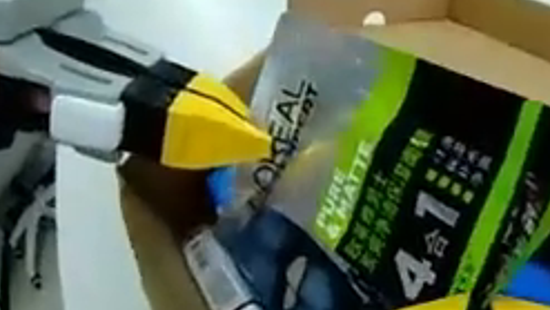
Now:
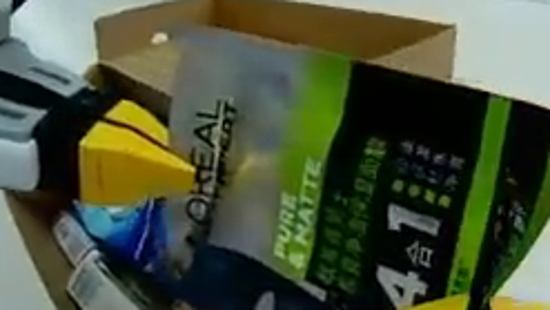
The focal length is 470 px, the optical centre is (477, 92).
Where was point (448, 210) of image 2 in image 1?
moved
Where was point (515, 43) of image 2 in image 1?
out of view
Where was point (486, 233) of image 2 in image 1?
moved
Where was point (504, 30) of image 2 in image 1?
out of view
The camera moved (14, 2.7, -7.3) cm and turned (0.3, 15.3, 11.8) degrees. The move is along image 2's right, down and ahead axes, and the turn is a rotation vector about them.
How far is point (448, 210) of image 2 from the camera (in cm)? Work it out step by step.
In image 1: it moved, so can't triangulate
Depth by eye ≈ 12.9 cm
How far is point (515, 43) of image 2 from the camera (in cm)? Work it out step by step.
In image 1: out of view, so can't triangulate
Depth by eye ≈ 38.3 cm
